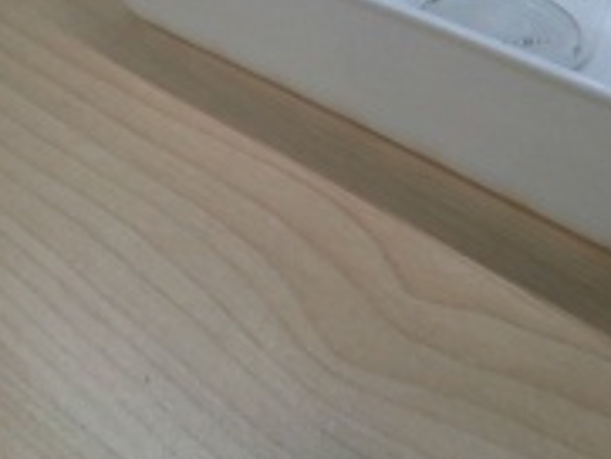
Compute the depth of the surface at (251, 69) in camera coordinates. Roughly is fine.

223 mm.

So how far away from us is the surface at (609, 325) in this picture? Roughly is fine.

175 mm.

is the surface at (585, 329) further away than 100 mm from cam
Answer yes or no.

Yes.

Where along the depth axis is the surface at (129, 318), counting from the camera? Roughly is fine.

172 mm.

does the surface at (231, 437) sit further than 90 mm away from the lens
Answer yes or no.

Yes.

In this picture, how far from the camera is the surface at (65, 423)? Roughly is fine.

154 mm.

